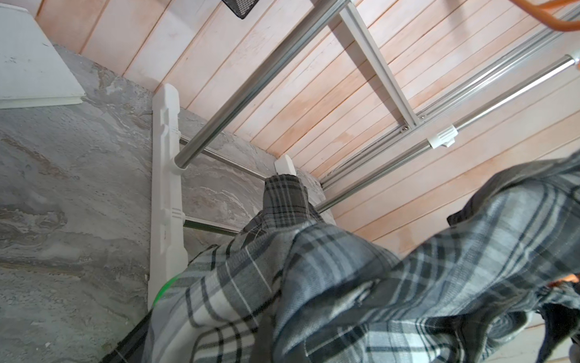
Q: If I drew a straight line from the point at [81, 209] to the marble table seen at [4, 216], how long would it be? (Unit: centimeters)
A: 6.8 cm
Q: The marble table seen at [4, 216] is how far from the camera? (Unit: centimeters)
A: 25.5 cm
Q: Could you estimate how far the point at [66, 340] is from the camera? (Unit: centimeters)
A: 25.1 cm
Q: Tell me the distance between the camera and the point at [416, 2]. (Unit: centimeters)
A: 57.9 cm
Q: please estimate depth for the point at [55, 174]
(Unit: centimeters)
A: 31.0 cm
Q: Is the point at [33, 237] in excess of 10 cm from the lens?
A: yes
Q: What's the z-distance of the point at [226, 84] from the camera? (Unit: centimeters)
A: 58.0 cm
